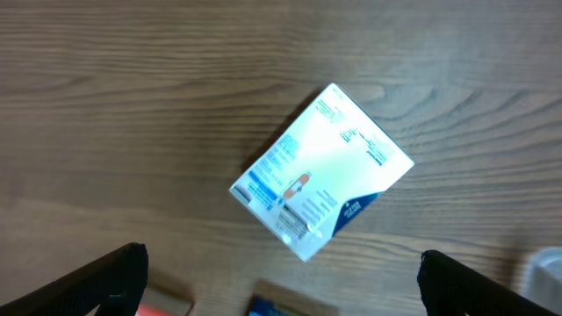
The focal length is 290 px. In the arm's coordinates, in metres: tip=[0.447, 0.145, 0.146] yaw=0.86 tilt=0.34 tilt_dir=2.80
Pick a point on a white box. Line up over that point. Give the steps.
White box: at (335, 161)
Going straight down, the gripper lands at: (300, 184)
Error right in the image ≈ 0.023 m
Error up in the image ≈ 0.017 m
Image right, in the arm's axes = (cos(yaw), sin(yaw)) = (cos(0.86), sin(0.86)) = (0.652, 0.758)
Image up, in the arm's axes = (-sin(yaw), cos(yaw)) = (-0.758, 0.652)
Move = error right · image right + error up · image up = 0.023 · (0.652, 0.758) + 0.017 · (-0.758, 0.652) = (0.002, 0.029) m
Target = tip + move = (0.447, 0.145) + (0.002, 0.029) = (0.449, 0.174) m
Distance to move = √(0.002² + 0.029²) = 0.029 m
Lined up before moving (within 0.02 m)? 0.029 ≥ 0.02, so no
